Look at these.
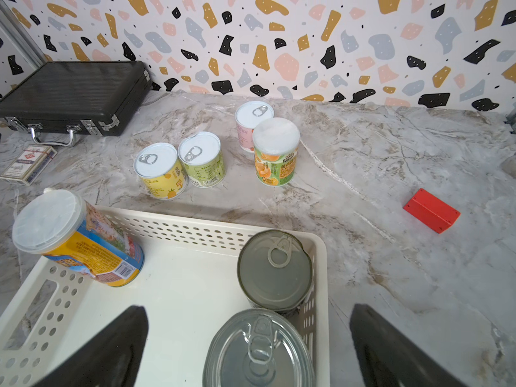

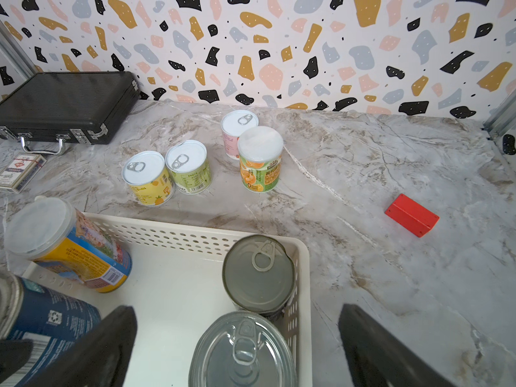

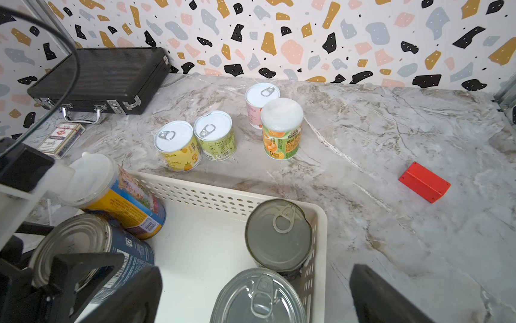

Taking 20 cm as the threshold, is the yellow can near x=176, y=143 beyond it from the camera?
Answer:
yes
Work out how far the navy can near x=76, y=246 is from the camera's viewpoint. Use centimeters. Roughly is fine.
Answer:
23
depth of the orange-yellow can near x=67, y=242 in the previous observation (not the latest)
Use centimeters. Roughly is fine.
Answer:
22
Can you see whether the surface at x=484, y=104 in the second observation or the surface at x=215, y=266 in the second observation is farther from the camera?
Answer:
surface at x=484, y=104 in the second observation
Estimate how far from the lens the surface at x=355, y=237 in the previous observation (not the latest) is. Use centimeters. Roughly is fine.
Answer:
36
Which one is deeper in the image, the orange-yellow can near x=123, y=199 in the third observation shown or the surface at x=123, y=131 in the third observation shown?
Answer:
surface at x=123, y=131 in the third observation shown
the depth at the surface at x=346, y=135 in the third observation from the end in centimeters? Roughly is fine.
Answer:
46
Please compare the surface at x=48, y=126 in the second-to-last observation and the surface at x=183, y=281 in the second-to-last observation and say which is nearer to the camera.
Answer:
surface at x=183, y=281 in the second-to-last observation
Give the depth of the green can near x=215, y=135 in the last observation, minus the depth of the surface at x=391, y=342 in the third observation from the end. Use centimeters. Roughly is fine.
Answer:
30
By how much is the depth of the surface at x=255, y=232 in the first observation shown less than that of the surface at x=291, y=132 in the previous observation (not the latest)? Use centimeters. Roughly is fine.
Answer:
23
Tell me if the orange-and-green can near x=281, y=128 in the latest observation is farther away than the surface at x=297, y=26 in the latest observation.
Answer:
no
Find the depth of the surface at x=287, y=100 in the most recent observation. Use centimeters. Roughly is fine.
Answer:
37
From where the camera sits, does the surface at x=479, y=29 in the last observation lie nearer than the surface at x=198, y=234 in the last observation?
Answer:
no
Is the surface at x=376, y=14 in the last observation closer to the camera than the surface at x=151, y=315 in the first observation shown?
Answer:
no
